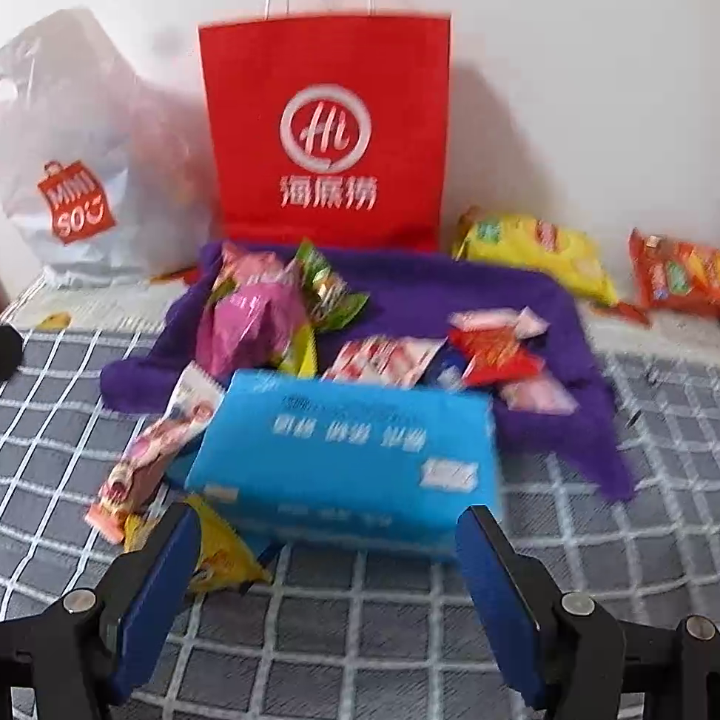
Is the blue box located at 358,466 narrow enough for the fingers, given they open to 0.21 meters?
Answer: Yes
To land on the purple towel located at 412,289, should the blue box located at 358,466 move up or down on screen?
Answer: up
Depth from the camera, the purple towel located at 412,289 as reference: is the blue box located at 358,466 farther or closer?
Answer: closer
